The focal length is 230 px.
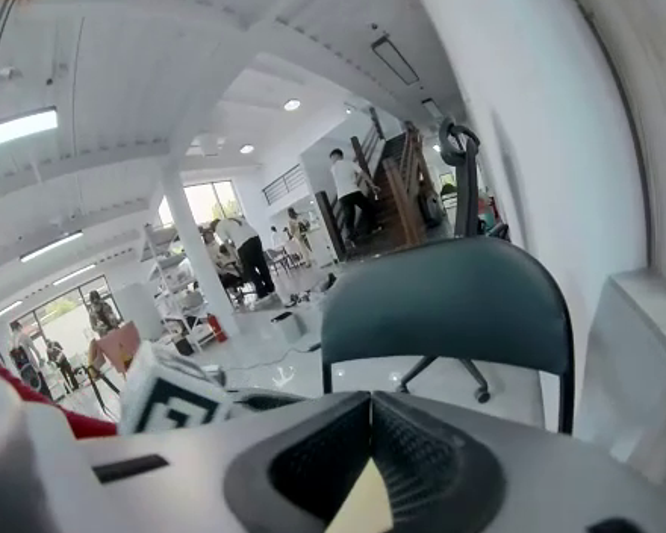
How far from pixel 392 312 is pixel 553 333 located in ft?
0.721

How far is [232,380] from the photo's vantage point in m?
1.886

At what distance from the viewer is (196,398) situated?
157 millimetres

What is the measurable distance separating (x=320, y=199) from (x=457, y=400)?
11.261 feet

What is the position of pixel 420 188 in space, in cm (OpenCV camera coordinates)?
(158.6, -148.1, 396.6)

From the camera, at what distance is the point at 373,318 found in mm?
363

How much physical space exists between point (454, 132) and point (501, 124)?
21.0 centimetres

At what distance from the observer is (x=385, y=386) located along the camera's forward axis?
111.2cm

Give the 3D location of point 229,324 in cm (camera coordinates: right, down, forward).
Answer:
(-147.2, 79.8, 309.8)

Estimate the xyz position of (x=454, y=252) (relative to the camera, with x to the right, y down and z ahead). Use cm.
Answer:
(15.8, -2.0, 27.2)

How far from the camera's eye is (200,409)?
0.510ft

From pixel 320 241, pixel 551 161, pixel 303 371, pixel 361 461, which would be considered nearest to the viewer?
pixel 361 461

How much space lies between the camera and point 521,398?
2.099ft

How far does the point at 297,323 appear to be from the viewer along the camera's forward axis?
2.133 meters

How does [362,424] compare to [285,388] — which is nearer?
[362,424]

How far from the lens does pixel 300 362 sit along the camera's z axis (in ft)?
5.698

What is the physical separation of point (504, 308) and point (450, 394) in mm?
864

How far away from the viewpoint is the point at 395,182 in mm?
2915

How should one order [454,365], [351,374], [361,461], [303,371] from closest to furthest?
[361,461], [454,365], [351,374], [303,371]

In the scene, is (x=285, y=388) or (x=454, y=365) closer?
(x=454, y=365)

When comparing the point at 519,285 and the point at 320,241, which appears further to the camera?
the point at 320,241

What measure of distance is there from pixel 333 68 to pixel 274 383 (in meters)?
3.210

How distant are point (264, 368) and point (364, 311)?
5.961 feet
